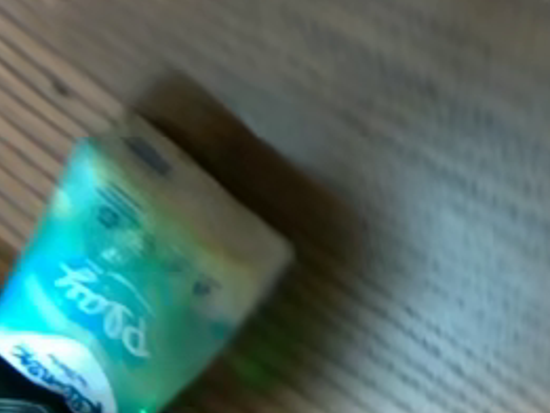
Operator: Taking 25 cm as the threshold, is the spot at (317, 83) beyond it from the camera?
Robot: No.
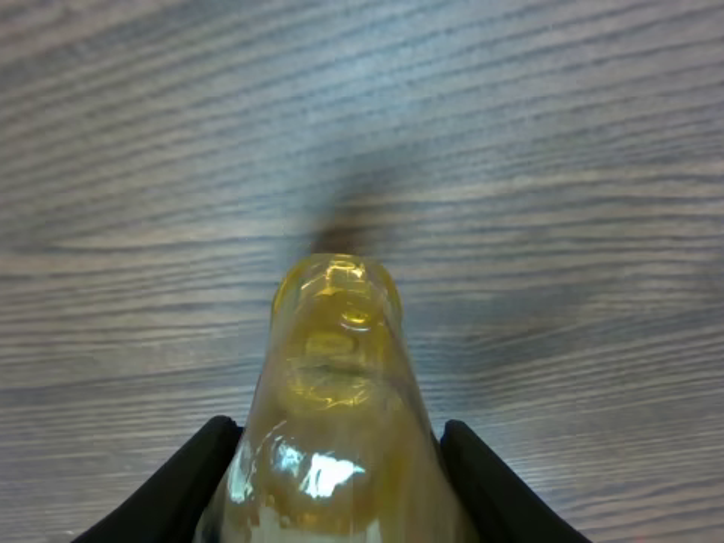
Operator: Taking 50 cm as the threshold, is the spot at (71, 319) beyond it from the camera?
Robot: No.
